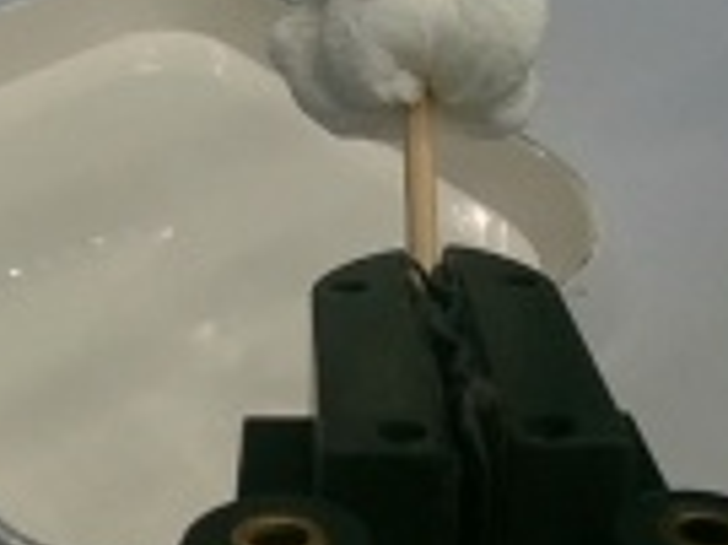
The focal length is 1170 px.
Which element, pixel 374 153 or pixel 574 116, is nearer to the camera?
pixel 374 153

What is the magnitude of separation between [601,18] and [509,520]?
0.298 meters

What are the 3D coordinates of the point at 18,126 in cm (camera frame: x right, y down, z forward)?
(-8.2, -3.4, 27.4)

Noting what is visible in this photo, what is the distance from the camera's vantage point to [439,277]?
110 millimetres

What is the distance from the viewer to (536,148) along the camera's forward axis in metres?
0.265

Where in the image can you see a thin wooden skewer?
(412, 175)

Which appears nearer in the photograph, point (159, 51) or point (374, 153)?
point (374, 153)

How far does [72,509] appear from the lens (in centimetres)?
19.9

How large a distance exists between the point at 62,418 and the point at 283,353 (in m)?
0.046

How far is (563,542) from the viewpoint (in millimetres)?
78

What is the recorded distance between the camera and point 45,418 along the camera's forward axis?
0.699ft

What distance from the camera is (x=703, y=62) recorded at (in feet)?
1.128

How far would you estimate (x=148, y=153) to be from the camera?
27.4 cm

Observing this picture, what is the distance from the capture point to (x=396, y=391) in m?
0.086

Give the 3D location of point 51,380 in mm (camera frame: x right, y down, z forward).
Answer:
(-60, 21, 220)

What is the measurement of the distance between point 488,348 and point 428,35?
0.046 meters

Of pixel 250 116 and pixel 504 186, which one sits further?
pixel 250 116

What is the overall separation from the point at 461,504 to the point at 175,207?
190 millimetres
